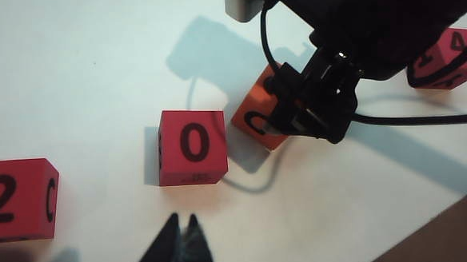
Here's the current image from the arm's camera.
How far do I shift left or right to line up with the red block @ (7,198)? Answer: 13 cm to the left
How far apart sideways are the gripper tips and the orange block @ (257,100), and in what direction? Answer: 4 cm to the right
How far does the hand have to reach forward to get level with the red block @ (7,198)? Answer: approximately 11 cm
